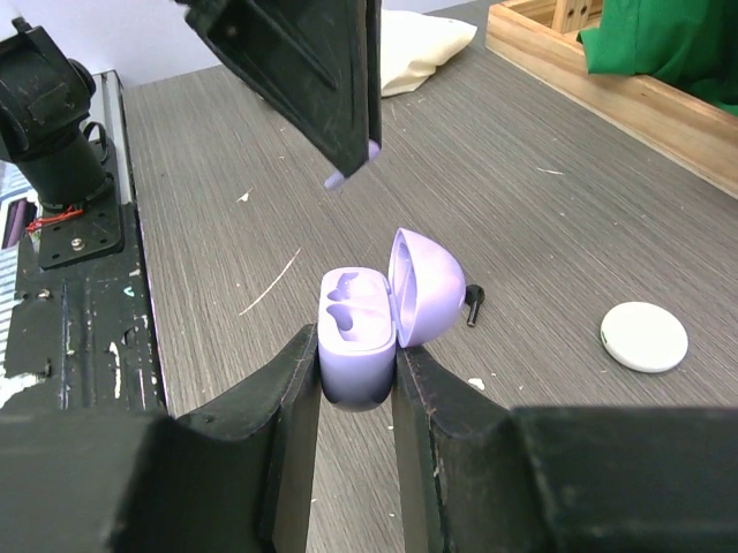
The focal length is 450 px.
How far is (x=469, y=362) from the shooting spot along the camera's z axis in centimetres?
30.2

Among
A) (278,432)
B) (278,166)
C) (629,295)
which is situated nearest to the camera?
(278,432)

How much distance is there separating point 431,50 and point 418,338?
0.526 m

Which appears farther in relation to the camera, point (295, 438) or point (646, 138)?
point (646, 138)

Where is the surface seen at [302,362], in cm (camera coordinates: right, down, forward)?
(-1.4, 1.9, 10.9)

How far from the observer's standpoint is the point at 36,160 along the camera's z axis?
0.386 meters

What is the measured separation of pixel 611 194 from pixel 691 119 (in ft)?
0.307

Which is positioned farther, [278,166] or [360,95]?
[278,166]

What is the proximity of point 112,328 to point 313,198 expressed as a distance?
0.664 feet

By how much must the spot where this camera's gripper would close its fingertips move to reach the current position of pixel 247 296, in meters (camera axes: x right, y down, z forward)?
(-0.088, -0.006, 0.205)

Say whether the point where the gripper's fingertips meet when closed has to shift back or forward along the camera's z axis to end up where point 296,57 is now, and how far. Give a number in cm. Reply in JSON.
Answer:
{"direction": "forward", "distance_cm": 2.8}

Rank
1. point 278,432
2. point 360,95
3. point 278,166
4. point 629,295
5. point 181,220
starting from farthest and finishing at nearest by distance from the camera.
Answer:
1. point 278,166
2. point 181,220
3. point 629,295
4. point 360,95
5. point 278,432

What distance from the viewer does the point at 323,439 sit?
27.5 cm

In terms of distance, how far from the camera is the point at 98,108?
1.896 feet

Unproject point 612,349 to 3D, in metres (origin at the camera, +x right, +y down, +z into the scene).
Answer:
(0.160, 0.043, 0.288)

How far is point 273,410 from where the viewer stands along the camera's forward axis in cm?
7.9

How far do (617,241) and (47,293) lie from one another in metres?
0.465

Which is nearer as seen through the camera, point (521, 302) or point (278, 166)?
point (521, 302)

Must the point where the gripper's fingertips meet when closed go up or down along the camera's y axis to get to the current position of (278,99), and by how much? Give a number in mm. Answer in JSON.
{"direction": "up", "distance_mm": 92}

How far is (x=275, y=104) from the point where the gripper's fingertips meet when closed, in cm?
10.2

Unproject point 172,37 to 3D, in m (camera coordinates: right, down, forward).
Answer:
(-0.275, -0.353, 0.646)

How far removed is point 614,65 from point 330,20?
1.243ft

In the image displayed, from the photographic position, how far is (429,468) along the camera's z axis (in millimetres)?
61

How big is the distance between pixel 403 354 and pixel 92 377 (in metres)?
0.287

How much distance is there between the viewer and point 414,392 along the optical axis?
8.9cm

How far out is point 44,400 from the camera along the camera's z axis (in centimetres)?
30.4

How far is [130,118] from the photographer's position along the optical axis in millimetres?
564
